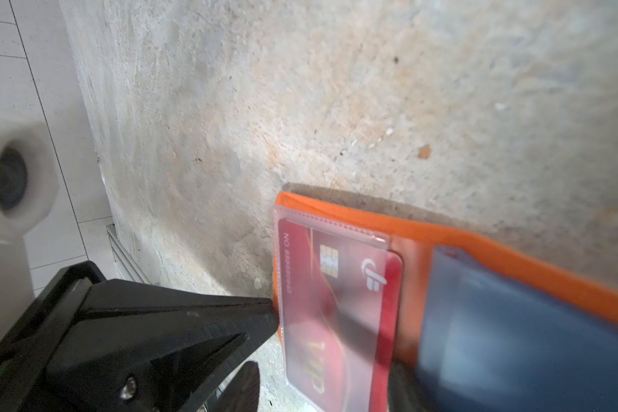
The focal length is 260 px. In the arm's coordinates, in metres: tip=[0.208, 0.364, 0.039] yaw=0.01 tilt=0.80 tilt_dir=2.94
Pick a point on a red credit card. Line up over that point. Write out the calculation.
Red credit card: at (338, 274)
Going straight down, the gripper lands at: (344, 352)
Gap right in the image ≈ -0.004 m
Gap up in the image ≈ 0.030 m
Image right, in the arm's axes = (cos(yaw), sin(yaw)) = (cos(0.01), sin(0.01)) = (1.000, 0.010)
Image up, in the arm's axes = (-sin(yaw), cos(yaw)) = (-0.010, 1.000)
Move = gap right * image right + gap up * image up = -0.004 * (1.000, 0.010) + 0.030 * (-0.010, 1.000) = (-0.004, 0.030) m
Goal = tip + move = (0.208, 0.364) + (-0.004, 0.030) = (0.204, 0.394) m
Length of the move = sqrt((-0.004)^2 + 0.030^2) = 0.030 m
Lined up before moving (within 0.02 m)? 0.030 >= 0.02, so no
